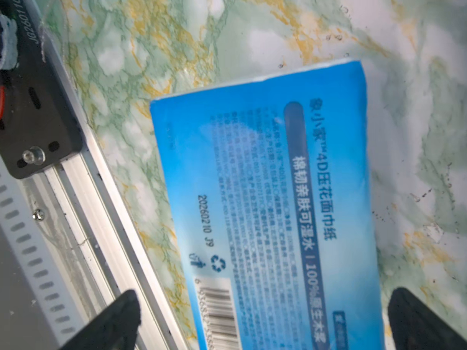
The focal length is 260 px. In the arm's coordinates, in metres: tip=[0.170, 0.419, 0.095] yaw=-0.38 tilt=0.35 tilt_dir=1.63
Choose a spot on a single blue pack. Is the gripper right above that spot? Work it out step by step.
Single blue pack: pixel (265, 212)
Going straight down, the gripper lands at: (268, 264)
Error right in the picture: about -0.001 m
Error up in the picture: about 0.024 m
Picture right, in the arm's axes = (cos(yaw), sin(yaw)) = (cos(-0.38), sin(-0.38)) = (0.929, -0.371)
Picture up, in the arm's axes = (-sin(yaw), cos(yaw)) = (0.371, 0.929)
Move = error right * picture right + error up * picture up = -0.001 * (0.929, -0.371) + 0.024 * (0.371, 0.929) = (0.008, 0.023) m
New position = tip + move = (0.170, 0.419) + (0.008, 0.023) = (0.178, 0.442) m
Length of the move = sqrt(0.008^2 + 0.023^2) = 0.024 m
Lined up (within 0.02 m)? 0.024 >= 0.02, so no
